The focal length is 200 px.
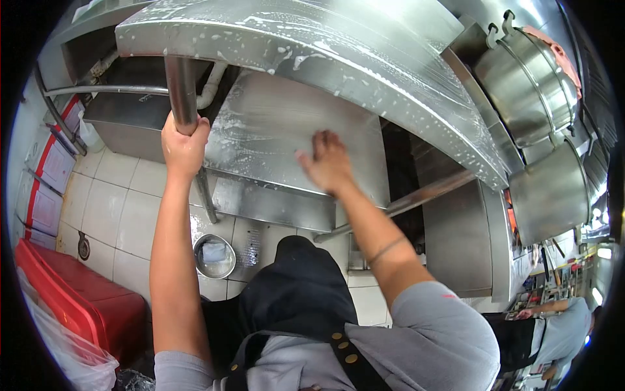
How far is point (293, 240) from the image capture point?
0.705 m

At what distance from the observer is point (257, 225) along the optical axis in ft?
3.010

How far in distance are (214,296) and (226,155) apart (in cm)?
68.5

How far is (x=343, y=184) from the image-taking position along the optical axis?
17.46 inches

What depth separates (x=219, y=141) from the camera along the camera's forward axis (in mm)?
412

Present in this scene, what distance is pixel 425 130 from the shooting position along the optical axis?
181mm

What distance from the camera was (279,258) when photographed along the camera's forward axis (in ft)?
2.037

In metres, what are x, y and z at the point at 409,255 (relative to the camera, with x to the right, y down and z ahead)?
(0.179, 0.119, 0.344)

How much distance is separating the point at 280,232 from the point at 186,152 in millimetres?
692

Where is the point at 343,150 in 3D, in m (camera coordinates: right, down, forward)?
(0.068, -0.107, 0.500)

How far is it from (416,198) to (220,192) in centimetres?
65.5

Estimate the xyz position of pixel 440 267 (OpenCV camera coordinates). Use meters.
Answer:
(0.340, 0.204, 0.448)

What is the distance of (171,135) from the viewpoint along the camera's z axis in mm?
235

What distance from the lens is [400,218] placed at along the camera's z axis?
0.970 m

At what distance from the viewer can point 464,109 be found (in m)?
0.241

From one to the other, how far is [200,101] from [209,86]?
0.070 metres
